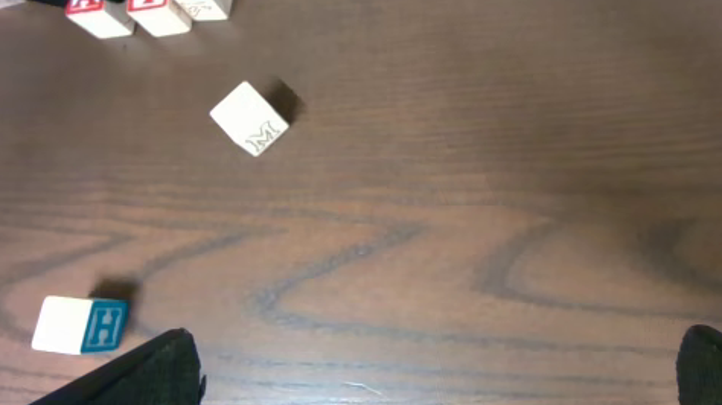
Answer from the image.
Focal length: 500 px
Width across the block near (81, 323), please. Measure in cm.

Probably around 3.1 centimeters.

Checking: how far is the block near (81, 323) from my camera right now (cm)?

Estimated at 28.1 centimeters.

